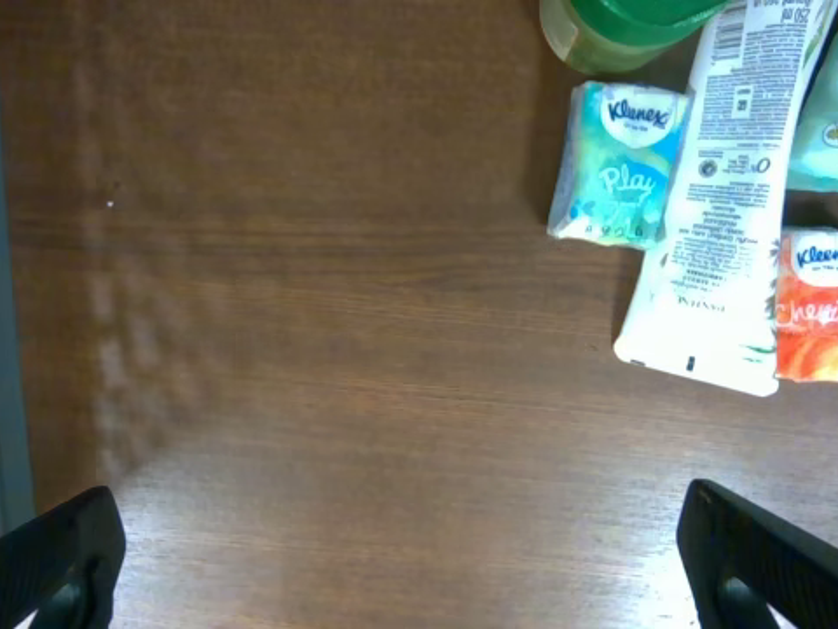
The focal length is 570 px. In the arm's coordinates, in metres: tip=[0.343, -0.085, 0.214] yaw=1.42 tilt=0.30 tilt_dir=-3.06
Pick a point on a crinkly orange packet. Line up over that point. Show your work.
Crinkly orange packet: pixel (835, 262)
Going straight down, the gripper lands at: (431, 312)
Offset right in the image ≈ 0.182 m
Offset up in the image ≈ 0.035 m
Image right, in the arm's axes = (cos(yaw), sin(yaw)) = (cos(1.42), sin(1.42)) = (0.150, 0.989)
Image up, in the arm's axes = (-sin(yaw), cos(yaw)) = (-0.989, 0.150)
Move = offset right × image right + offset up × image up = 0.182 × (0.150, 0.989) + 0.035 × (-0.989, 0.150) = (-0.007, 0.185) m
New position = tip + move = (0.343, -0.085) + (-0.007, 0.185) = (0.336, 0.100) m
Length of the move = √((-0.007)² + 0.185²) = 0.185 m
Lined up to begin with (within 0.02 m)? 0.185 ≥ 0.02, so no
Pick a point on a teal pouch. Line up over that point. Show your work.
Teal pouch: pixel (625, 123)
Going straight down, the gripper lands at: (431, 312)
Offset right in the image ≈ 0.089 m
Offset up in the image ≈ 0.096 m
Image right, in the arm's axes = (cos(yaw), sin(yaw)) = (cos(1.42), sin(1.42)) = (0.150, 0.989)
Image up, in the arm's axes = (-sin(yaw), cos(yaw)) = (-0.989, 0.150)
Move = offset right × image right + offset up × image up = 0.089 × (0.150, 0.989) + 0.096 × (-0.989, 0.150) = (-0.082, 0.102) m
New position = tip + move = (0.343, -0.085) + (-0.082, 0.102) = (0.261, 0.017) m
Length of the move = √((-0.082)² + 0.102²) = 0.131 m
Lined up to begin with (within 0.02 m)? 0.131 ≥ 0.02, so no
